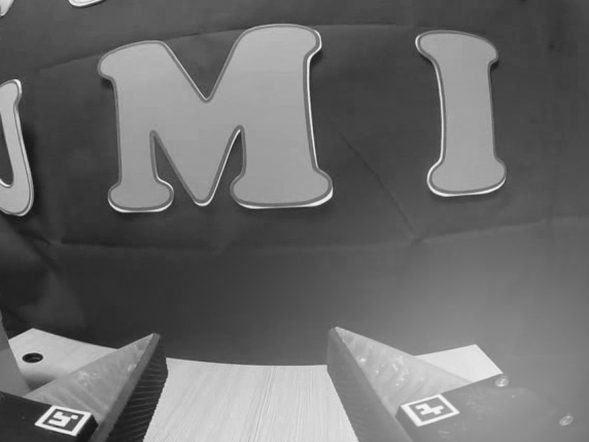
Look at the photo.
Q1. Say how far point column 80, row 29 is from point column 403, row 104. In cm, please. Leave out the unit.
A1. 58.3

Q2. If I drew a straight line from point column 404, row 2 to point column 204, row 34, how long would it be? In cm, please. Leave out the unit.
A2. 33.1

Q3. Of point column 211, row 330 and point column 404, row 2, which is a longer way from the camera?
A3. point column 211, row 330

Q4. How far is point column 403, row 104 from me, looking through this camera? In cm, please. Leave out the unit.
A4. 43.9

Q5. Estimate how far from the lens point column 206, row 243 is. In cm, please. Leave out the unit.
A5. 49.5

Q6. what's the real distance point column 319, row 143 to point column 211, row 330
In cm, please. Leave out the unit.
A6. 40.9

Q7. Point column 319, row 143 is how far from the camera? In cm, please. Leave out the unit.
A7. 45.3

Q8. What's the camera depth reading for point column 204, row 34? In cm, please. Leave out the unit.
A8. 41.3

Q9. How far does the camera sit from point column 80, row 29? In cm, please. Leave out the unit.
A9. 40.9

